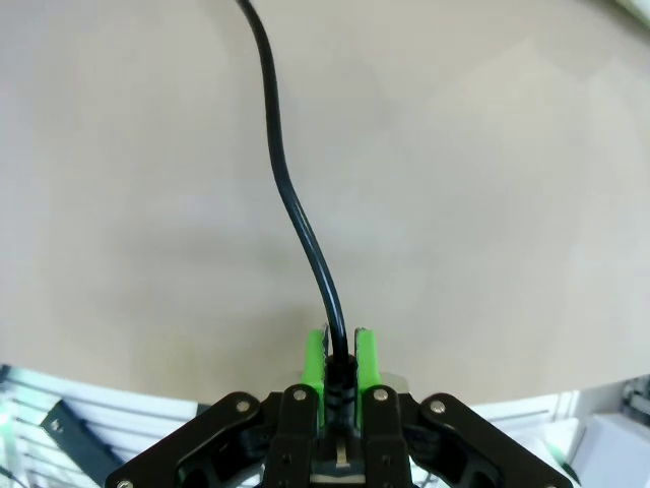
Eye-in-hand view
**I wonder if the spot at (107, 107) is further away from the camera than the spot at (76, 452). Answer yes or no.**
No.

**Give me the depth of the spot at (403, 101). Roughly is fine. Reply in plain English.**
From the look of it, the spot at (403, 101) is 23 cm from the camera.

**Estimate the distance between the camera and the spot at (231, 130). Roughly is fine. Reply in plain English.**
The distance from the camera to the spot at (231, 130) is 22 cm.

